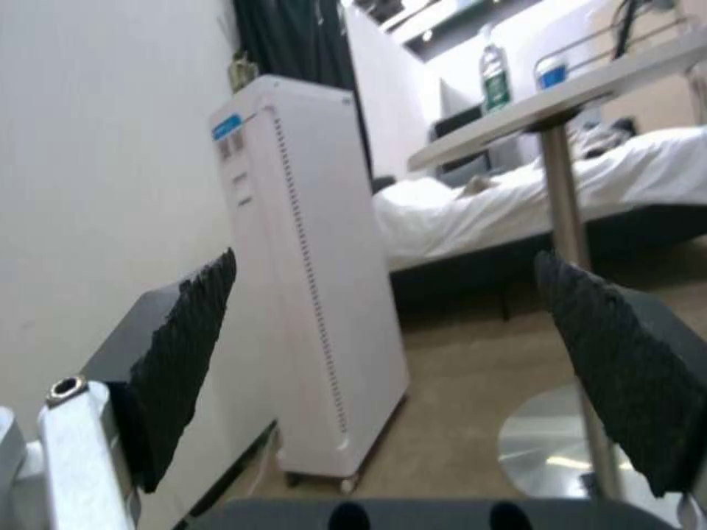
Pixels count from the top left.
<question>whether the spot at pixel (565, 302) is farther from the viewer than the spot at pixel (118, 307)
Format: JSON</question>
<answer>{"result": false}</answer>
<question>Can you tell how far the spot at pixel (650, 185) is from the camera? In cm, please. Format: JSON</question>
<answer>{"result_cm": 179.0}</answer>
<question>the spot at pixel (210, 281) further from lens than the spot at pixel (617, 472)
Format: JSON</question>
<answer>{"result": false}</answer>
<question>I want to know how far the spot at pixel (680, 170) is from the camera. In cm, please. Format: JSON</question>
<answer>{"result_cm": 172.5}</answer>
